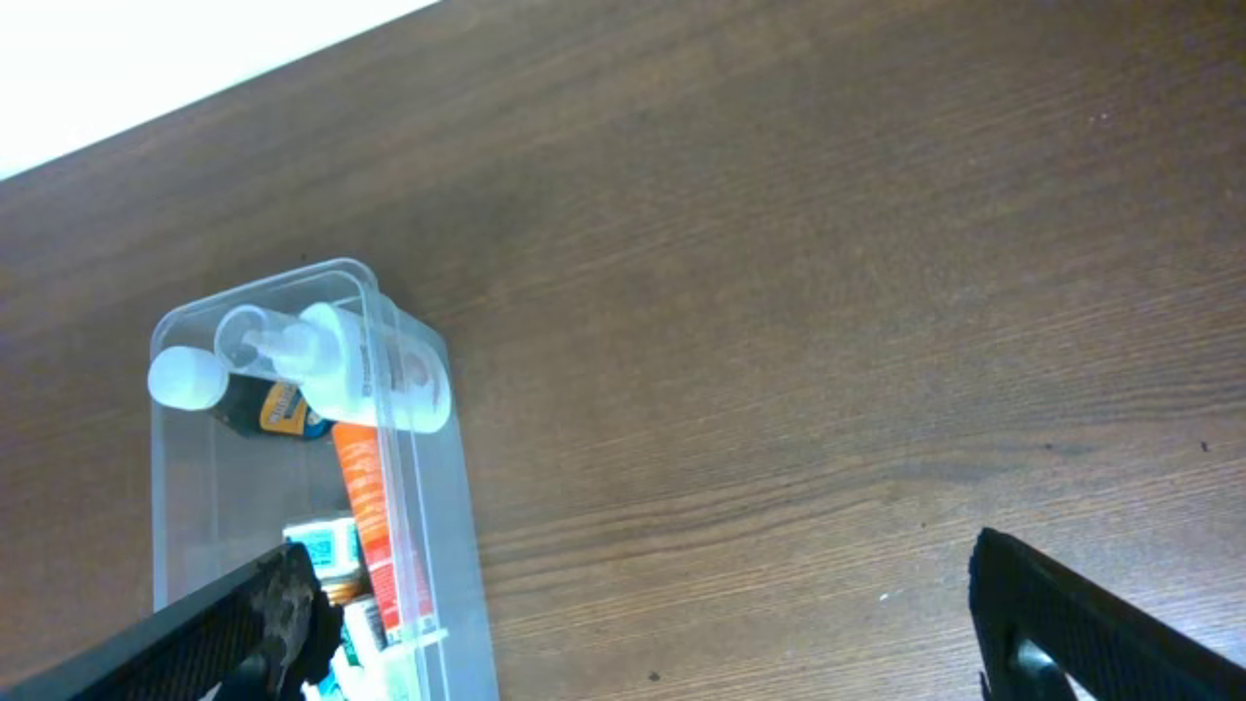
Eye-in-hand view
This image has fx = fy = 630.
What width must the gripper clear to close on the white cap at 187,378 (metres)?
0.037 m
Calculate the distance from the white cap at 187,378 to the box at 240,485. In metres, please.
0.090 m
